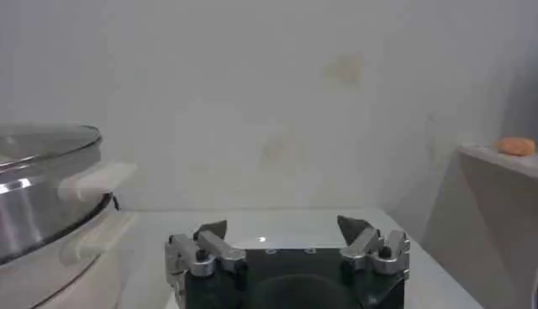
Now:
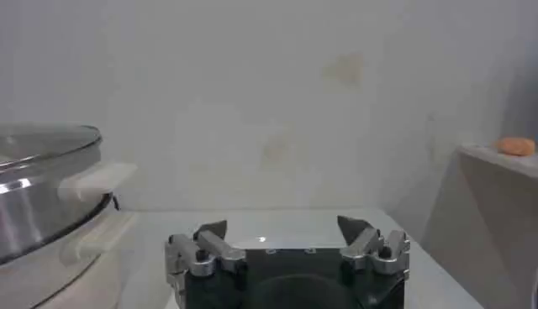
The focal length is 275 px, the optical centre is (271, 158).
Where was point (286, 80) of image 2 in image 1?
[389, 130]
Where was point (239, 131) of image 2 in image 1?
[334, 182]
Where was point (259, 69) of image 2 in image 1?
[360, 118]
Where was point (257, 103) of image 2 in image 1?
[356, 154]
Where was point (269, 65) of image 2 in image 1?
[372, 114]
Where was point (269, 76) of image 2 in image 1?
[371, 126]
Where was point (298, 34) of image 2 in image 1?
[406, 82]
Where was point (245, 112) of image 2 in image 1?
[342, 163]
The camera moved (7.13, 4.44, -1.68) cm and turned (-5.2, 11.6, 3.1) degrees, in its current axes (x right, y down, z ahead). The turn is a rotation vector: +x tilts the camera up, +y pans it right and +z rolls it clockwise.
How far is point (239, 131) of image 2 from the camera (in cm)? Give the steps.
In image 1: (334, 182)
Lens distortion: small
Corrected for the turn = (334, 182) rotated by (5.2, -11.6, -3.1) degrees = (278, 155)
Parallax in x = 278 − 239 = 39 px
Pixels from centre = 278 − 271 = 7 px
Depth = (focal length × move right − pixels from centre × move ahead) / parallax = (275 × 7.13 − 7 × (-1.68)) / 39 = (1960.75 − (-11.76)) / 39 = 1972.51 / 39 = 50.6 cm
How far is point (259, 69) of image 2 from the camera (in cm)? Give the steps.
In image 1: (360, 118)
Lens distortion: small
Corrected for the turn = (360, 118) rotated by (5.2, -11.6, -3.1) degrees = (300, 91)
Parallax in x = 300 − 259 = 41 px
Pixels from centre = 300 − 271 = 29 px
Depth = (focal length × move right − pixels from centre × move ahead) / parallax = (275 × 7.13 − 29 × (-1.68)) / 41 = (1960.75 − (-48.72)) / 41 = 2009.47 / 41 = 49.0 cm
